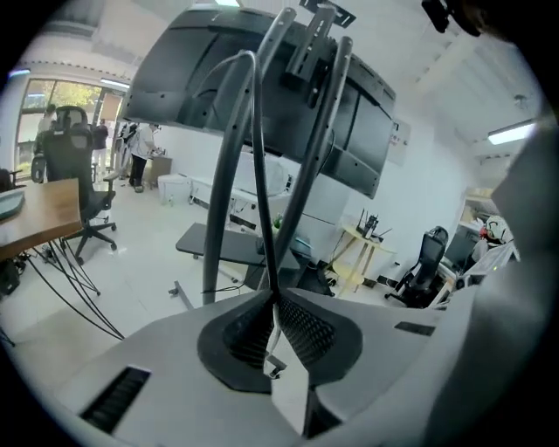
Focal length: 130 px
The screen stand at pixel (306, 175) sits 0.33 meters from the camera.
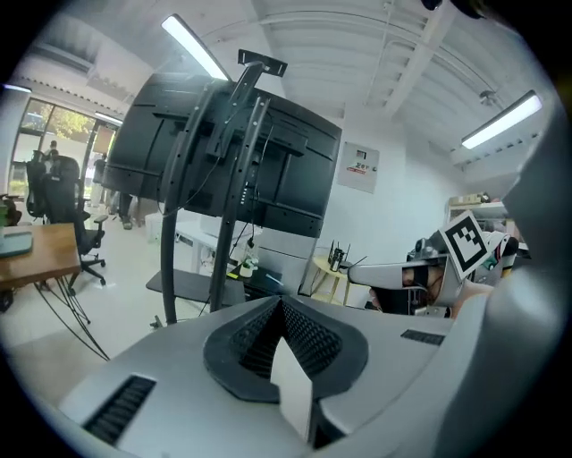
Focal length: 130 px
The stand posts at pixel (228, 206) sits 0.43 meters from the camera.
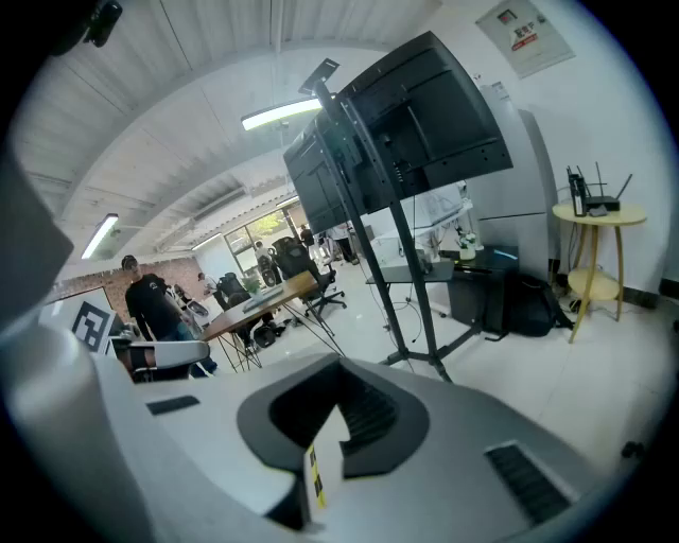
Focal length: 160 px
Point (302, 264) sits 1.83 meters from the camera.
